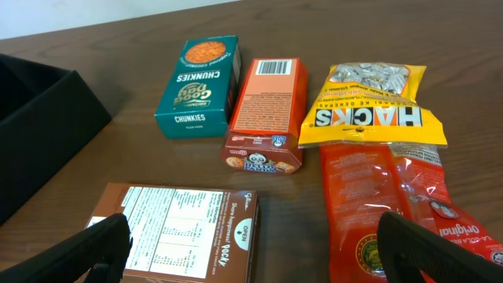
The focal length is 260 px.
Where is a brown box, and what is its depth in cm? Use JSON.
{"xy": [261, 149], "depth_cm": 23.2}
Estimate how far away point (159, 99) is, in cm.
36.1
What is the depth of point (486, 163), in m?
0.232
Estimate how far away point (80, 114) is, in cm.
30.2
